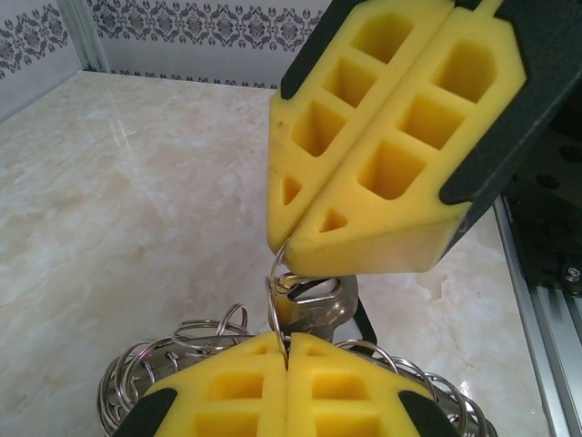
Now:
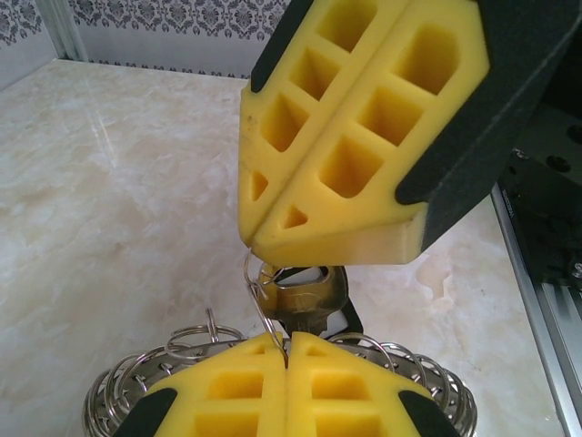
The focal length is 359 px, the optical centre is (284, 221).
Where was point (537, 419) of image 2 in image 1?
[524, 412]
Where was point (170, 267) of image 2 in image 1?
[188, 268]
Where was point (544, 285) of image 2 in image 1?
[538, 288]
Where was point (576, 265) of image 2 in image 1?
[570, 269]
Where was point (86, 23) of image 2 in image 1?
[109, 36]
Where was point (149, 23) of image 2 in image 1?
[167, 35]
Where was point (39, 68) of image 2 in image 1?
[66, 80]
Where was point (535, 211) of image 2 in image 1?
[533, 217]
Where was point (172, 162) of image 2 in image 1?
[189, 170]
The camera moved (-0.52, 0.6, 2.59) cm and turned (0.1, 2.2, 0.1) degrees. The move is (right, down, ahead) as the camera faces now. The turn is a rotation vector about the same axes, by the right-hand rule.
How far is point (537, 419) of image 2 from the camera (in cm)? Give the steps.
Same point in image 1: (524, 412)
Lens distortion: small
Without the rotation = (524, 412) rotated by (-0.1, -2.2, -0.1) degrees = (505, 408)
Parallax in x = 505 - 537 = -32 px
Pixels from centre = 505 - 284 = 221 px
Depth = (focal length × move right - pixels from centre × move ahead) / parallax = (359 × (-0.52) - 221 × 2.59) / (-32) = (-186.68 - 572.39) / (-32) = -759.07 / (-32) = 23.7 cm
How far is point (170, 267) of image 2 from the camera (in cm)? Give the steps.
Same point in image 1: (188, 268)
Lens distortion: small
Without the rotation = (188, 268) rotated by (-0.1, -2.2, -0.1) degrees = (173, 269)
Parallax in x = 173 - 170 = 3 px, too small to triangulate
Depth ≈ 31.7 cm
